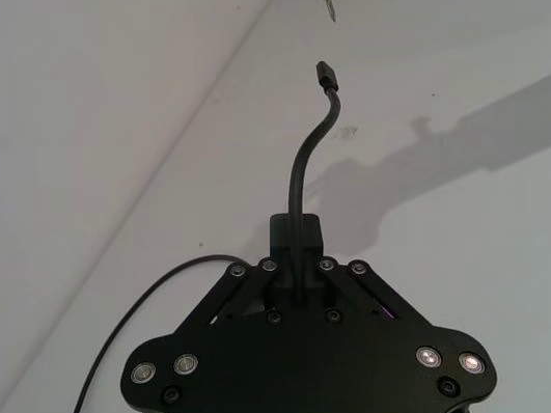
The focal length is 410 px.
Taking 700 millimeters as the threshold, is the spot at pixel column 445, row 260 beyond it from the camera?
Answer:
No
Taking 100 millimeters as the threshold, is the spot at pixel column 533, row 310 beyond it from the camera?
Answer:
Yes
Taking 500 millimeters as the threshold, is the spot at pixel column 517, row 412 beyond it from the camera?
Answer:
No
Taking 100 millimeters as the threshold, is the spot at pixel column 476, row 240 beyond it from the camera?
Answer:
Yes
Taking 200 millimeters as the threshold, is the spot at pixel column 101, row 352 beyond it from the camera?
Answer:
Yes
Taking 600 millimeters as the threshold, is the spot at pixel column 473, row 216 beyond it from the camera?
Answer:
No
